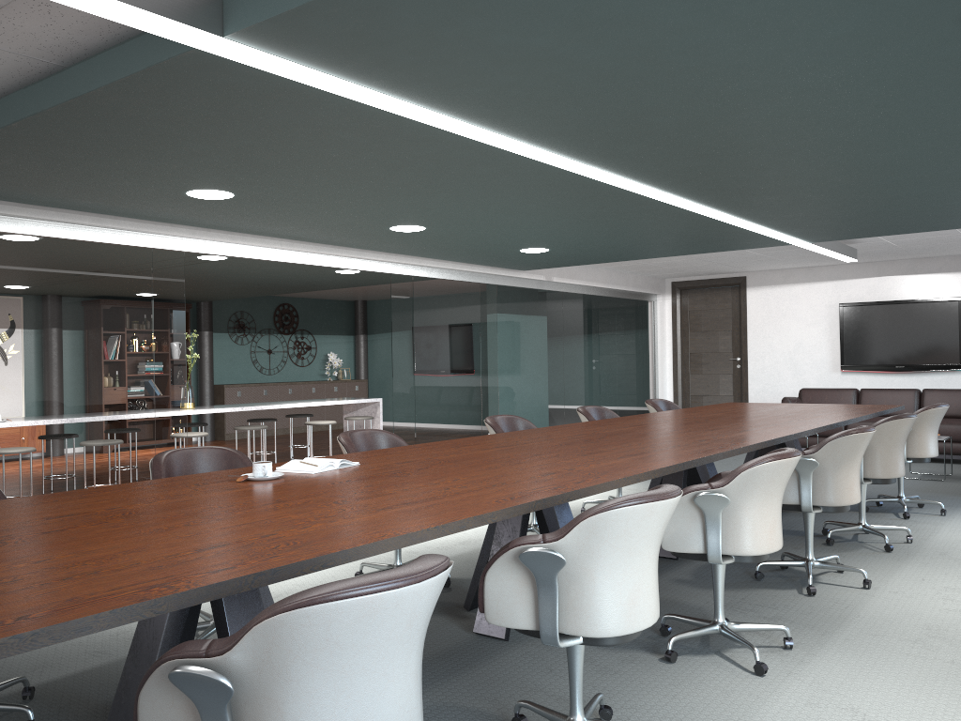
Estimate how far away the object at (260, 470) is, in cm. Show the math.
Opposite edges: (241, 474), (283, 474)
Actual size ≈ 14.5 cm
Size in the image = 283 − 241 = 42 px
Focal length ≈ 830 px
Depth = focal length × actual size ÷ size in the image = 830 × 14.5 ÷ 42 = 286.5 cm
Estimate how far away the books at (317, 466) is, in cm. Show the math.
Opposite edges: (280, 465), (358, 465)
Actual size ≈ 29.4 cm
Size in the image = 358 − 280 = 78 px
Depth = focal length × actual size ÷ size in the image = 830 × 29.4 ÷ 78 = 312.8 cm
